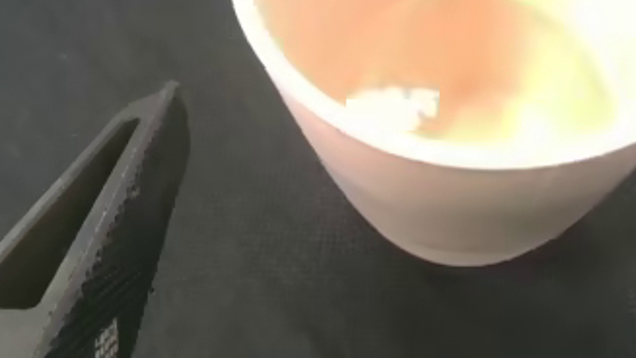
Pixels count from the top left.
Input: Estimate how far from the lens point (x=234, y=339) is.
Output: 167 mm
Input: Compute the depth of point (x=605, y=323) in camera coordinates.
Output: 158 mm
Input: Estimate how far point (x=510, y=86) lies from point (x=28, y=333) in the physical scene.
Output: 98 mm
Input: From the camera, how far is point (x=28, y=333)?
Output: 78 mm
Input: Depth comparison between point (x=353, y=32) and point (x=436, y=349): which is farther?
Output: point (x=436, y=349)
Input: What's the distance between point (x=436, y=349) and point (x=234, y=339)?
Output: 52 mm
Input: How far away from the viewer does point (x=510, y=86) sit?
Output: 130 mm
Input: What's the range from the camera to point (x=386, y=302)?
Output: 165 mm
